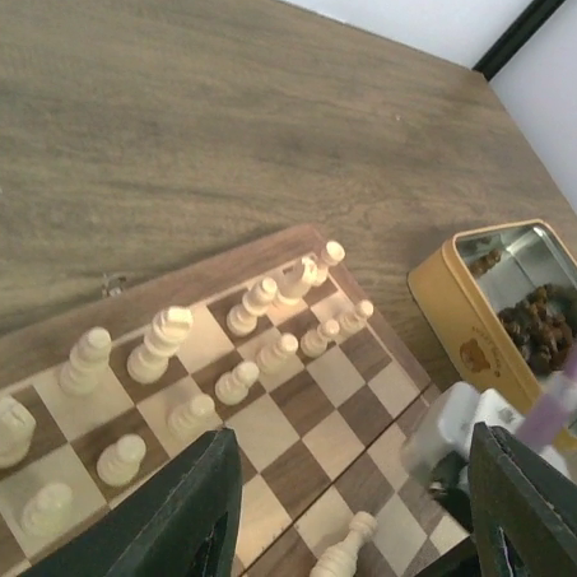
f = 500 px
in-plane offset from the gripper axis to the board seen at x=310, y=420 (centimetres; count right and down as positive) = [-2.4, 11.6]
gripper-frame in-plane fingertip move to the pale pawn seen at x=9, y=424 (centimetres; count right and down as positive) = [-11.7, 4.5]
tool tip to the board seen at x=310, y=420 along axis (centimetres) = 14.4
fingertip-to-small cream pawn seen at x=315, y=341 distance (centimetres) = 20.0
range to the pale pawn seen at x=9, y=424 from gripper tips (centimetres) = 13.9
